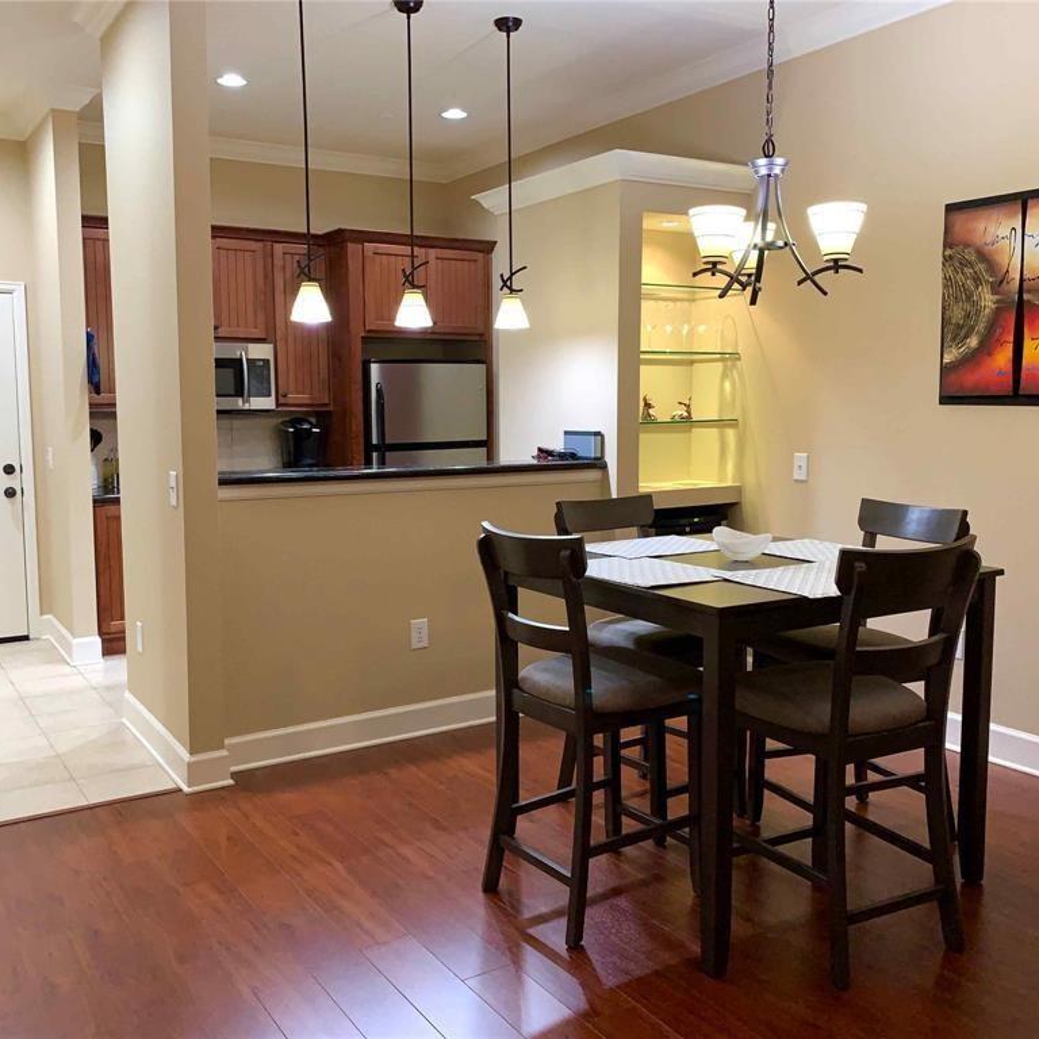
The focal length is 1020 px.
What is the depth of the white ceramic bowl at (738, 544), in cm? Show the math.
Edges: (712, 530), (772, 541)
True size: about 17.7 cm
Size in the image = sqrt((772 - 712)^2 + (541 - 530)^2) = 61 px
Distance from the camera = focal length * true size / size in the image = 1020 * 17.7 / 61 = 296.0 cm
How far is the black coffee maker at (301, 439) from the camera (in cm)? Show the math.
Edges: (301, 415), (301, 468)
True size: about 32.1 cm
Size in the image = 468 - 415 = 53 px
Distance from the camera = focal length * true size / size in the image = 1020 * 32.1 / 53 = 617.8 cm
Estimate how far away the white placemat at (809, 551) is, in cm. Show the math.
Edges: (767, 546), (838, 553)
True size: about 22.3 cm
Size in the image = sqrt((838 - 767)^2 + (553 - 546)^2) = 71 px
Distance from the camera = focal length * true size / size in the image = 1020 * 22.3 / 71 = 320.4 cm
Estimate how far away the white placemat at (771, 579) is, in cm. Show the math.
Edges: (722, 578), (836, 568)
True size: about 30.5 cm
Size in the image = sqrt((836 - 722)^2 + (578 - 568)^2) = 114 px
Distance from the camera = focal length * true size / size in the image = 1020 * 30.5 / 114 = 272.9 cm
